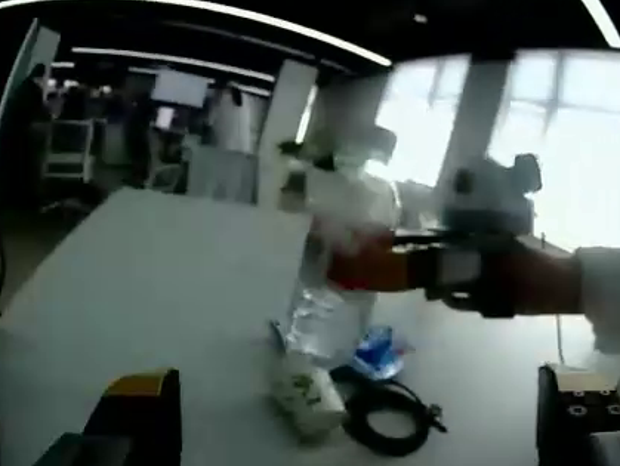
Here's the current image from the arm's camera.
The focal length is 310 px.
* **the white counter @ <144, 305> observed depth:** 44 cm
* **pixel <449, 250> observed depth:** 19 cm
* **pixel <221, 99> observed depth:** 251 cm
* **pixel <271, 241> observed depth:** 88 cm
